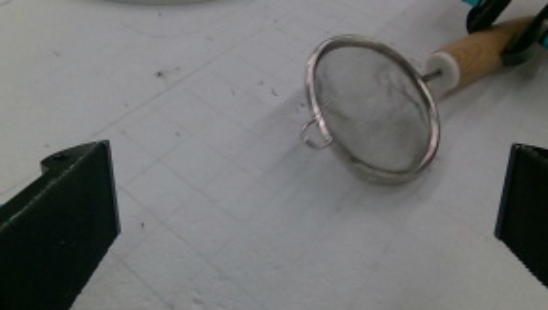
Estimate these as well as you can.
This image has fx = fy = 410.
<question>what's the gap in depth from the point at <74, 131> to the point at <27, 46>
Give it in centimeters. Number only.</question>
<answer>3.5</answer>
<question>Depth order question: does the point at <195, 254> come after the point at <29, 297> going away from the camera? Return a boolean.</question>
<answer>True</answer>
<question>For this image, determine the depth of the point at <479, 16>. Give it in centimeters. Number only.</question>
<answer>23.8</answer>
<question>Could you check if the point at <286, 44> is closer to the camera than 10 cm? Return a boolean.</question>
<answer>False</answer>
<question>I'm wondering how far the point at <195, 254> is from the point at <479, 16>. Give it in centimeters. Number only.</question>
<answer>20.9</answer>
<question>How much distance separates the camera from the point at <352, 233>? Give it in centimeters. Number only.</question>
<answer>16.2</answer>
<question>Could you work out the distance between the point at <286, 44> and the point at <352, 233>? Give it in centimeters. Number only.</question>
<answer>12.9</answer>
